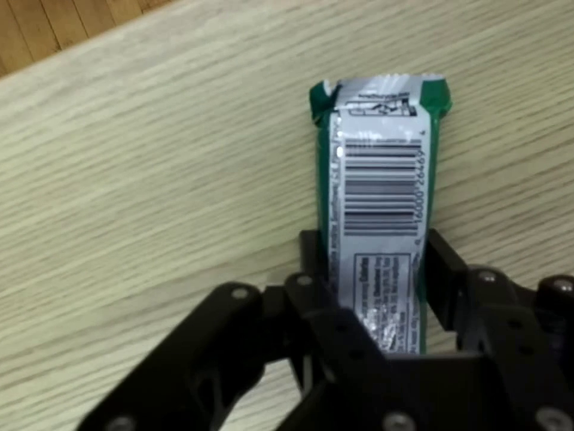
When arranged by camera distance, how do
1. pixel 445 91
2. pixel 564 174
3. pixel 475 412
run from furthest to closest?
pixel 564 174
pixel 445 91
pixel 475 412

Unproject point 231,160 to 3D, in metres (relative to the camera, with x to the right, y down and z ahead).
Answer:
(-0.021, -0.021, 0.167)

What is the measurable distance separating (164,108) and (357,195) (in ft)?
0.260

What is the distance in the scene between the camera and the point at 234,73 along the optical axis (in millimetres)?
162

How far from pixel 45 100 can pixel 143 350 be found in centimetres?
10.4

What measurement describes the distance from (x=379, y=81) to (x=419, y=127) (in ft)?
0.066

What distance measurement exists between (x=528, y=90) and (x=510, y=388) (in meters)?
0.127

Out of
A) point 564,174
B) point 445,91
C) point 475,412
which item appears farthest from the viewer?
point 564,174

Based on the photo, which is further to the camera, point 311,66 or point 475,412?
point 311,66

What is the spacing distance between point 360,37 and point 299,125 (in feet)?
0.127

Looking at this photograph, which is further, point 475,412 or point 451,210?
point 451,210

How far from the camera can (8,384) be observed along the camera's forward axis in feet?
0.595

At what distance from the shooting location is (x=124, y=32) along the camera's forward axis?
0.159 metres

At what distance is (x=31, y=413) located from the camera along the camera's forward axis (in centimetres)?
18.4

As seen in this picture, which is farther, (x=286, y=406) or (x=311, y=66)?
(x=286, y=406)

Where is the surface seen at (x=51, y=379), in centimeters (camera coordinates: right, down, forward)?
(-9.7, 6.7, 18.1)

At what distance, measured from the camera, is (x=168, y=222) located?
170 mm

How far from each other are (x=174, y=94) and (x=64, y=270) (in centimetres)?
8.2

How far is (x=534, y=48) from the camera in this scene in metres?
0.160

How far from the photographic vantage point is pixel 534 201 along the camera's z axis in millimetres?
169

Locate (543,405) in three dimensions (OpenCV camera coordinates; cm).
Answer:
(4.2, 3.1, 7.2)

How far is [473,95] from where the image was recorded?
0.535ft

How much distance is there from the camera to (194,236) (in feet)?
0.562
